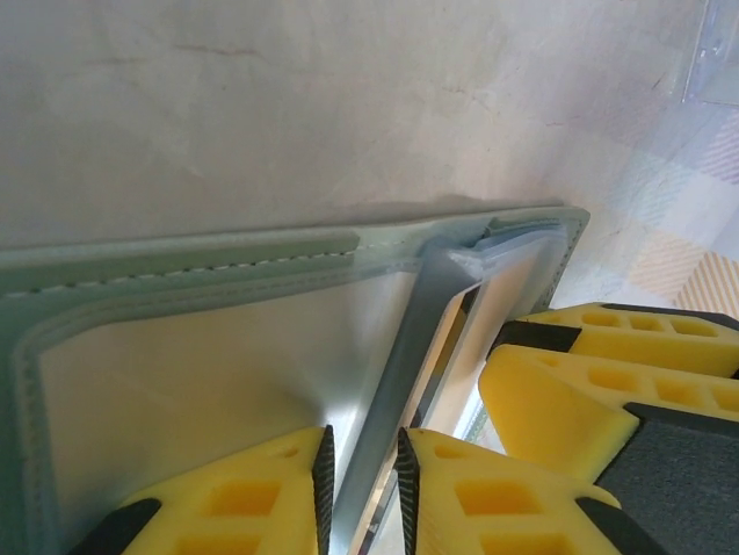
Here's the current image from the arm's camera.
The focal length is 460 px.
The spot at pixel [674, 403] appears at a camera distance of four inches.
When the card holder seen at [174, 260] and the spot at pixel [345, 264] are compared by distance to the camera, the closer is the card holder seen at [174, 260].
From the card holder seen at [174, 260] to the spot at pixel [674, 403] it is four inches.
The distance of the spot at pixel [680, 460] from the spot at pixel [440, 259] is about two inches.
Between the spot at pixel [680, 460] and the spot at pixel [676, 72], the greater distance from the camera belongs to the spot at pixel [676, 72].
The distance from the camera to the spot at pixel [440, 259] is three inches.
Measured point to point, the spot at pixel [676, 72] and the spot at pixel [472, 156] are four inches apart.
The spot at pixel [472, 156] has a depth from the camera of four inches.
